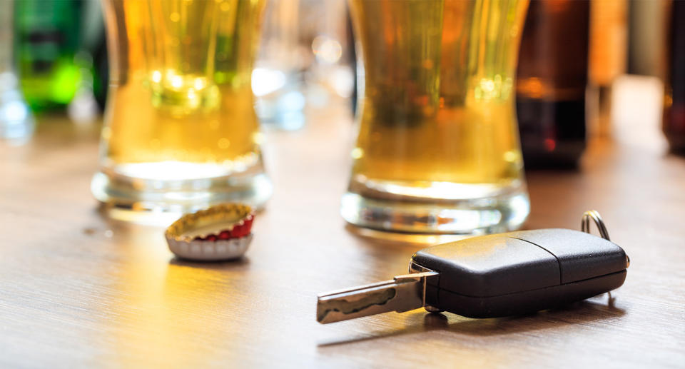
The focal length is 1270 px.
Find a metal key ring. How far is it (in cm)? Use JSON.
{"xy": [598, 224], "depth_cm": 44.7}
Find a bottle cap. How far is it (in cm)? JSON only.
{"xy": [212, 233], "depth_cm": 47.8}
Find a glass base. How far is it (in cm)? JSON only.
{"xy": [439, 211], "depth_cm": 51.2}
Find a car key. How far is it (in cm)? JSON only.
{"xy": [490, 276], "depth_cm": 38.9}
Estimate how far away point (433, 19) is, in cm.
49.4
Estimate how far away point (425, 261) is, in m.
0.40
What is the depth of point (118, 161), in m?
0.57
